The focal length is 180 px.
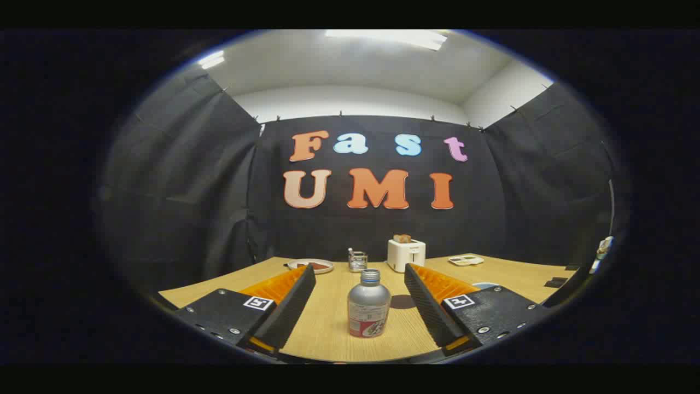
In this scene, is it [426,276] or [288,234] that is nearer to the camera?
[426,276]

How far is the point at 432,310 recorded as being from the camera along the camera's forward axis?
0.234 ft

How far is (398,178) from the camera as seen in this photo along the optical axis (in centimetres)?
88.7

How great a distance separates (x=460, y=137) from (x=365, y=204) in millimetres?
794

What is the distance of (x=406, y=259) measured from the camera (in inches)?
24.22

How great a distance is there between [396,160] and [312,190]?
18.84 inches

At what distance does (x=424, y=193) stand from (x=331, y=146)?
22.74 inches

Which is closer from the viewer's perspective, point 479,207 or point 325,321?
point 325,321

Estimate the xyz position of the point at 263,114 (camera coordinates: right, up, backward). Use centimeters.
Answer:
(-89.0, 102.5, -139.9)

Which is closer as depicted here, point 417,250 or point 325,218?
point 417,250

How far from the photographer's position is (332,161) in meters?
0.921

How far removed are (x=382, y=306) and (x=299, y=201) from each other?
0.780 m

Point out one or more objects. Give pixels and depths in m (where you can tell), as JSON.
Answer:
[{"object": "plate", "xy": [326, 267]}, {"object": "white toaster", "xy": [406, 254], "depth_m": 0.617}, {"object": "silver bottle", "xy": [369, 304], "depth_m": 0.211}, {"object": "white tray", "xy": [466, 260]}, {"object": "pale blue round coaster", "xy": [484, 285]}, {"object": "wooden table", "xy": [328, 323], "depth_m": 0.281}]

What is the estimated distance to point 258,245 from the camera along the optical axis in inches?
33.84

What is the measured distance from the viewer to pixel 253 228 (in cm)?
87.3

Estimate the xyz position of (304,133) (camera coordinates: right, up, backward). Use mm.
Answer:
(-291, 481, -955)

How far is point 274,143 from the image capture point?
95.4 centimetres

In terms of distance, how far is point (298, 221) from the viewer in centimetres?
88.8
